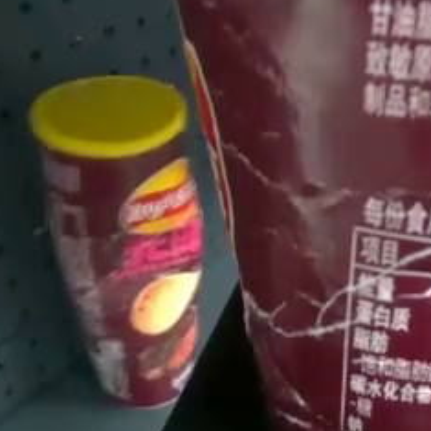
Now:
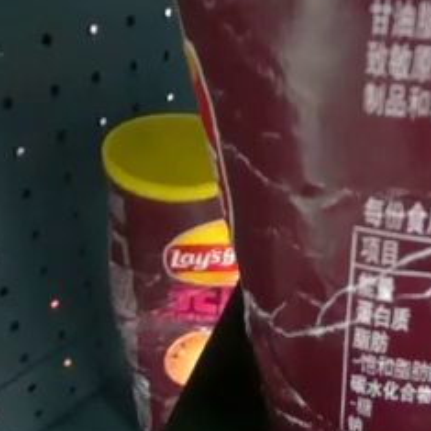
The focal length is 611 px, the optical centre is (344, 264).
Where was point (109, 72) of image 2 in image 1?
[49, 47]
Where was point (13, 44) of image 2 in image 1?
out of view
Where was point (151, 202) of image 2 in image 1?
[93, 172]
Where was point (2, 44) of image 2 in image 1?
out of view
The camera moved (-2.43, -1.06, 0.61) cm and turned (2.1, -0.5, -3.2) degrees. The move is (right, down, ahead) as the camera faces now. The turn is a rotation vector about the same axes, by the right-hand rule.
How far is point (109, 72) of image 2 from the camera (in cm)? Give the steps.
In image 1: (49, 47)
Lens distortion: small
Corrected for the turn = (49, 47) rotated by (-2.1, 0.5, 3.2) degrees = (71, 57)
Disparity in x = 71 - 109 = -38 px
Pixels from centre = 71 - 344 = -273 px
Depth = (focal length · move right - pixels from centre · move ahead) / disparity = (611 · (-2.43) - (-273) · 0.61) / (-38) = (-1484.73 - (-166.53)) / (-38) = -1318.2 / (-38) = 34.7 cm
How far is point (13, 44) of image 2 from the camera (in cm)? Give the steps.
In image 1: out of view, so can't triangulate
Depth by eye ≈ 28.4 cm
